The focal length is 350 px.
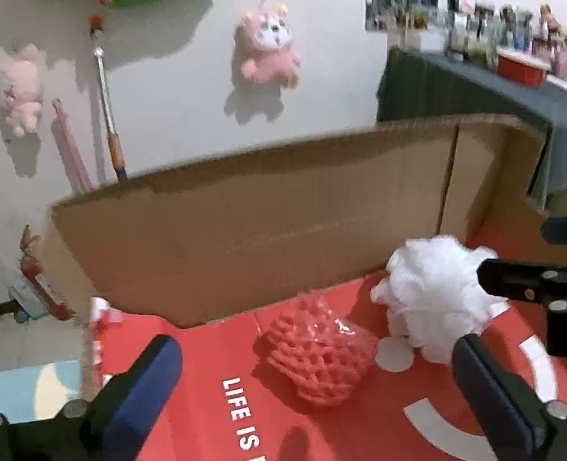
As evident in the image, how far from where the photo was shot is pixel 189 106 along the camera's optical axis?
0.96 meters

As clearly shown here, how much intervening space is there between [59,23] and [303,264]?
97.9 centimetres

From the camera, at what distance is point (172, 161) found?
105.6cm

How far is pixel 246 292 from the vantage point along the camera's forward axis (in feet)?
0.84

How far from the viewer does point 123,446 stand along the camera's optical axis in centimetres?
6.9

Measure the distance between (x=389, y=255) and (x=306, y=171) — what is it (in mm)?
117

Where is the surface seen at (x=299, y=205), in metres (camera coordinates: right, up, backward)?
(0.010, 0.016, -0.222)

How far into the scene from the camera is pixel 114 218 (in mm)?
187

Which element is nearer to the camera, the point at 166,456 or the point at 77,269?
the point at 166,456

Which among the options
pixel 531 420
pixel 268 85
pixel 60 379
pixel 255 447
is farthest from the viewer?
pixel 268 85

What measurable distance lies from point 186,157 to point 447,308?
1.00m

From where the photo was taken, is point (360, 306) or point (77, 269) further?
point (360, 306)

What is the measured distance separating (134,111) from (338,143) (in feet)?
3.00

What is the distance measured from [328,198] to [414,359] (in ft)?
0.43

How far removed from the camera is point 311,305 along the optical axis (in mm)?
211

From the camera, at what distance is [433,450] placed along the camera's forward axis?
168mm

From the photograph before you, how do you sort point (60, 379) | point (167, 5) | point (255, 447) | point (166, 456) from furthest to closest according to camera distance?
point (167, 5), point (60, 379), point (255, 447), point (166, 456)

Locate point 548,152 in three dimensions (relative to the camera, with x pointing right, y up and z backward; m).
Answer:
(0.531, 0.165, -0.532)

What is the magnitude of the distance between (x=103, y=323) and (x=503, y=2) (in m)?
1.56

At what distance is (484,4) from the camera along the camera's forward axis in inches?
28.48

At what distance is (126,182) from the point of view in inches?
7.02

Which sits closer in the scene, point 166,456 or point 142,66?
point 166,456

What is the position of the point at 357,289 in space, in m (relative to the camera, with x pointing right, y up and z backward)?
(0.061, -0.049, -0.277)
